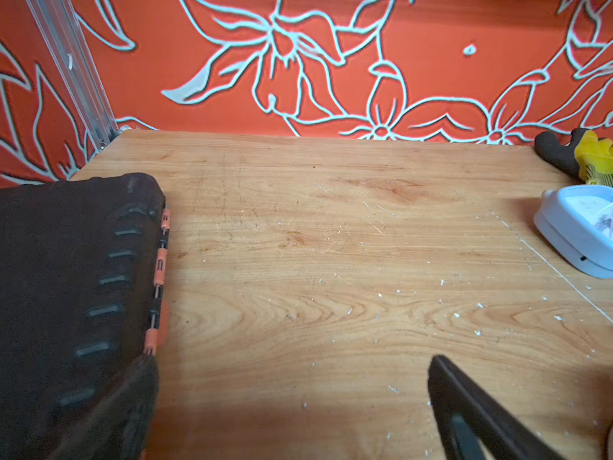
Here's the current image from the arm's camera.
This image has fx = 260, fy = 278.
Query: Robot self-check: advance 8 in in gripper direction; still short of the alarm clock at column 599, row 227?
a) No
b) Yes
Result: a) No
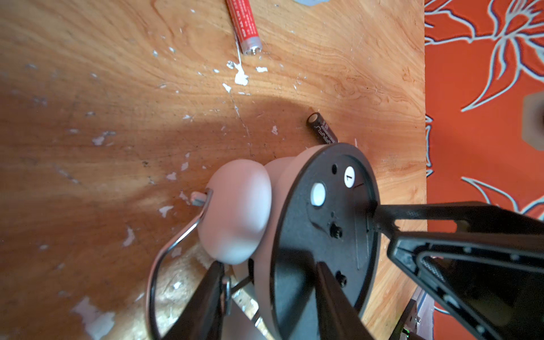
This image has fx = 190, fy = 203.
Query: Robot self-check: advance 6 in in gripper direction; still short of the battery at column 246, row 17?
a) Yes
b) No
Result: b) No
